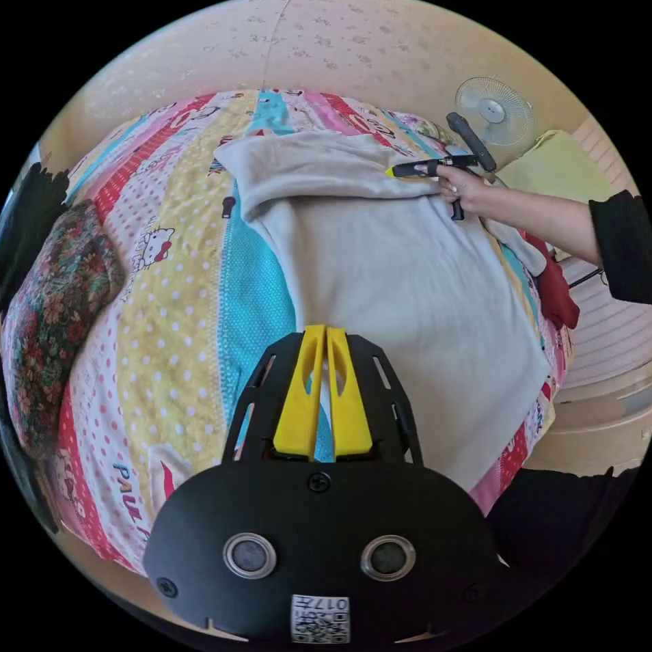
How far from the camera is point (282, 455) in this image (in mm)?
59

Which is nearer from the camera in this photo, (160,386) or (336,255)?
(160,386)

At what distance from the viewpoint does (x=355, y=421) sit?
0.07 m

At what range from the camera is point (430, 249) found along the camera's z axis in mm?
289

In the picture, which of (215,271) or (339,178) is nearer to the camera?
(215,271)

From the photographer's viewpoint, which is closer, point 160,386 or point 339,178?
point 160,386

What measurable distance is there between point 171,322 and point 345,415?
19.1 centimetres

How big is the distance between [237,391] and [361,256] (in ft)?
0.70

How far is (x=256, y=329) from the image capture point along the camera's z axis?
0.18m

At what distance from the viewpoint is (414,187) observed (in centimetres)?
32.6

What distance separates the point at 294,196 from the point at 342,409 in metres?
0.29

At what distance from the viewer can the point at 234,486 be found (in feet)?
0.13

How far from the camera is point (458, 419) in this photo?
0.641ft

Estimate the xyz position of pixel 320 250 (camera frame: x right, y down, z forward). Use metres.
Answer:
(-0.006, -0.092, 0.227)

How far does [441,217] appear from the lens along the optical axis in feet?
1.10

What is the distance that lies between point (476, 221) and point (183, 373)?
2.177ft

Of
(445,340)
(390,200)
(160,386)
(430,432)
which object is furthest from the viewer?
(390,200)

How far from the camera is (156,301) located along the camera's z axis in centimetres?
15.9

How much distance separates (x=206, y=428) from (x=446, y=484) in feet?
0.61

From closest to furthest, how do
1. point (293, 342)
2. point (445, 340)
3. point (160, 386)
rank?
point (293, 342)
point (160, 386)
point (445, 340)

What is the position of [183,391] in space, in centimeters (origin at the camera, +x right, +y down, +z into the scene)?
(-13.3, 6.0, 14.5)

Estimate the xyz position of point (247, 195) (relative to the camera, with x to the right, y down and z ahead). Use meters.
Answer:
(-0.101, -0.168, 0.205)

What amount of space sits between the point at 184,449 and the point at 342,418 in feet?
0.56
